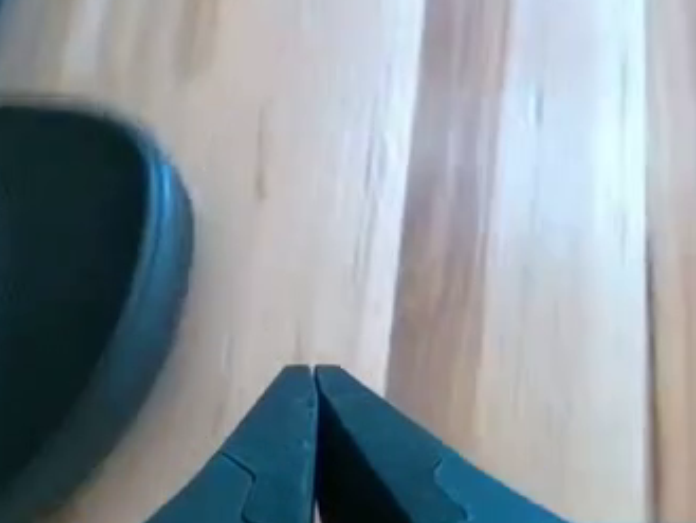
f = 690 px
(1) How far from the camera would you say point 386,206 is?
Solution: 14 cm
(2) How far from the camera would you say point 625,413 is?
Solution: 13 cm
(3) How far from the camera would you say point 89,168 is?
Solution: 14 cm
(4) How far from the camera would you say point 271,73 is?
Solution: 16 cm
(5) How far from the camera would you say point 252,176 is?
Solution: 15 cm
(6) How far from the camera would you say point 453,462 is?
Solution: 7 cm
